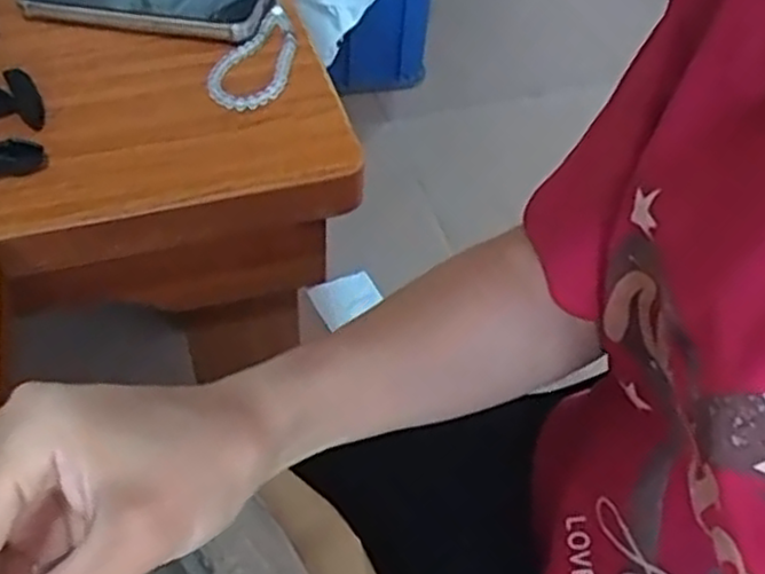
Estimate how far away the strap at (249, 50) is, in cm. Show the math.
Opposite edges: (214, 102), (292, 24)
Actual span: about 7.2 cm
Span in pixels = sqrt((292 - 214)^2 + (102 - 24)^2) = 110 px
Focal length: about 810 px
Distance from the camera = focal length * actual span / span in pixels = 810 * 7.2 / 110 = 53.0 cm
